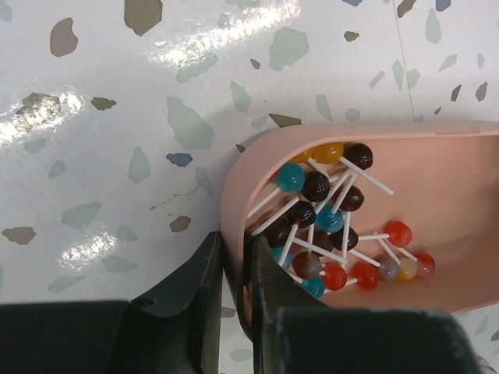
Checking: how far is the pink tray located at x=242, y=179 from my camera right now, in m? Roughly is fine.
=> Looks like 0.12 m.
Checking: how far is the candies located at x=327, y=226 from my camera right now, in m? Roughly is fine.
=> Looks like 0.15 m.
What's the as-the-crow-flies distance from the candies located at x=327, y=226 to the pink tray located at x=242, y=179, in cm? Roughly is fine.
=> 6 cm or so.
